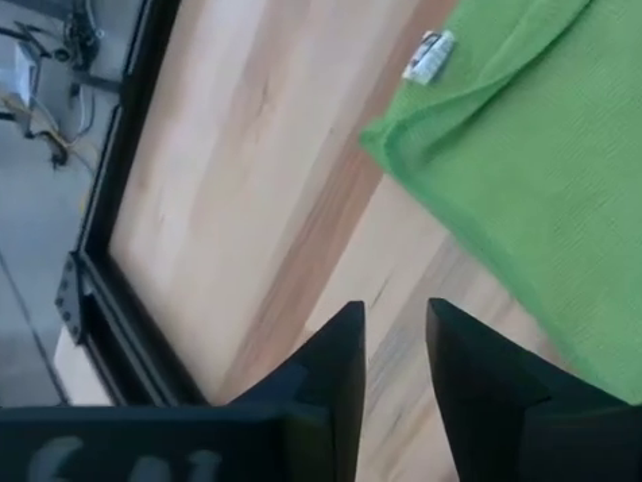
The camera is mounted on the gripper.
Q1. sideways + vertical offset from gripper axis to the green towel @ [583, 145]
a: left 73 millimetres and down 35 millimetres b: left 73 millimetres and up 35 millimetres c: right 73 millimetres and up 35 millimetres d: right 73 millimetres and down 35 millimetres
A1. c

Q2. sideways + vertical offset from gripper axis to the small white care tag @ [436, 45]
a: left 26 millimetres and up 72 millimetres b: right 26 millimetres and up 72 millimetres c: right 26 millimetres and down 72 millimetres d: left 26 millimetres and down 72 millimetres
A2. b

Q3. How far does the hand have to reach forward to get level with the green towel?
a: 107 millimetres b: 38 millimetres c: 64 millimetres
A3. c

Q4. What is the forward (approach-axis) distance from the jaw tips to the small white care tag @ [436, 45]?
a: 228 millimetres b: 26 millimetres c: 110 millimetres d: 53 millimetres
A4. c

